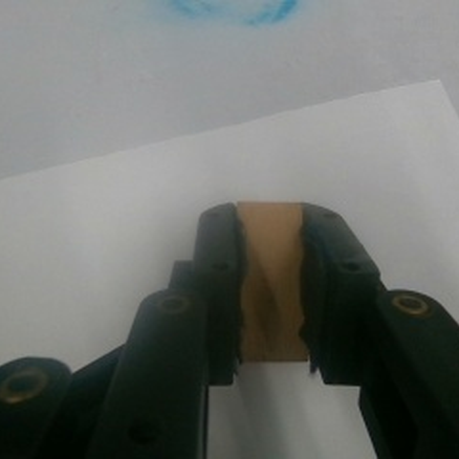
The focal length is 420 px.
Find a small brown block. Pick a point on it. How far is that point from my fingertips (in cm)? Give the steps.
Where the fingertips would meet: pixel (265, 253), depth ~ 11.2 cm
Small brown block: pixel (270, 218), depth ~ 9.7 cm
Forward = object depth - fingertip depth = 9.7 - 11.2 = -1.5 cm
Right of the fingertips ~ 0.0 cm
Down from the fingertips ~ -0.9 cm
Distance = sqrt(forward**2 + right**2 + down**2) = sqrt((-1.5)**2 + 0.0**2 + (-0.9)**2) = 1.7 cm
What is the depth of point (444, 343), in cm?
6.2
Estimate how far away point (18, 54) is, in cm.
13.2
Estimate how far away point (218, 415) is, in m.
0.104
